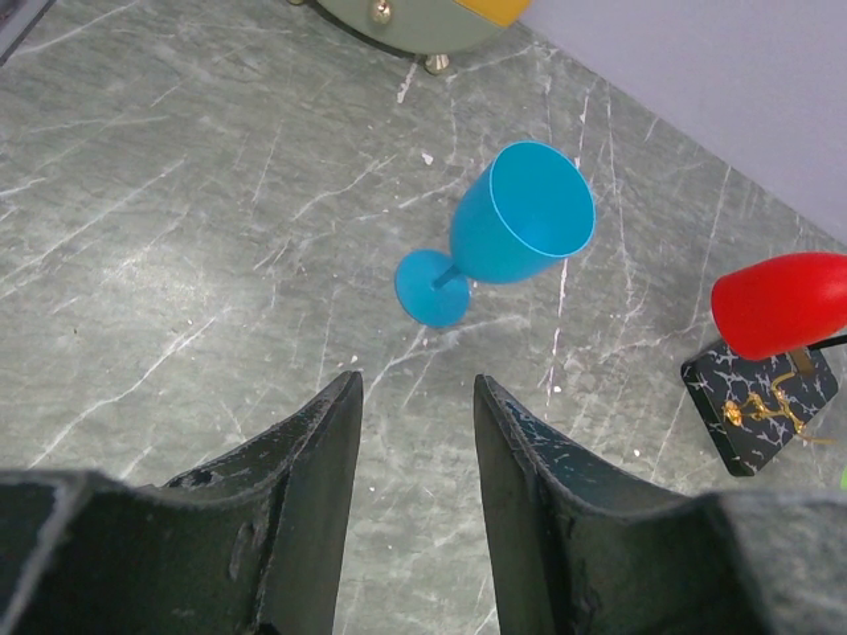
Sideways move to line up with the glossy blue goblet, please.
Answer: My estimate is 7.3cm to the right.
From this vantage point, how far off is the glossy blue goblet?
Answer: 38.8cm from the camera.
